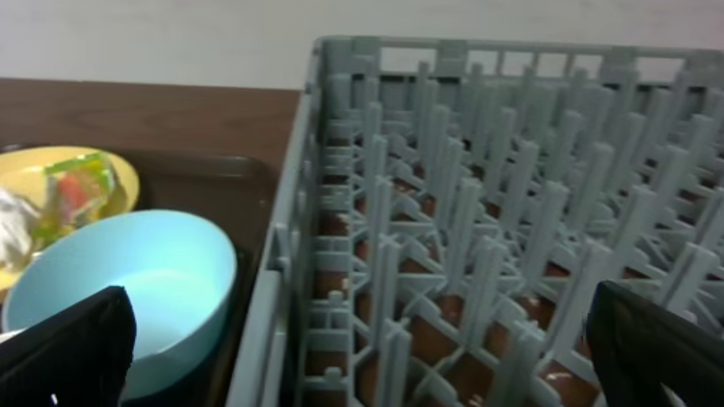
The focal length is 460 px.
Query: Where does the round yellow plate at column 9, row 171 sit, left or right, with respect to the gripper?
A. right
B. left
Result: B.
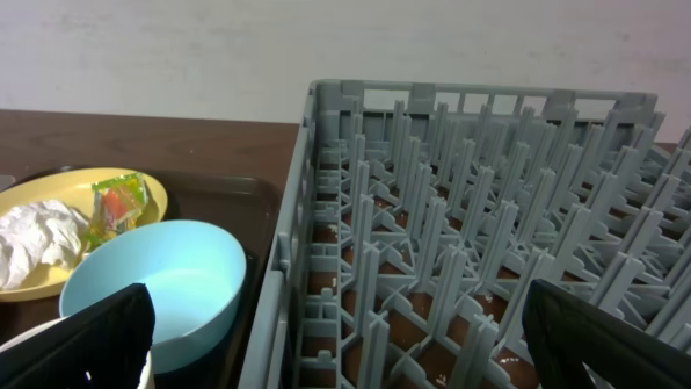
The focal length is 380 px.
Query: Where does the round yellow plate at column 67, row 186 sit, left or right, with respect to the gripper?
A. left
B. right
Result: A.
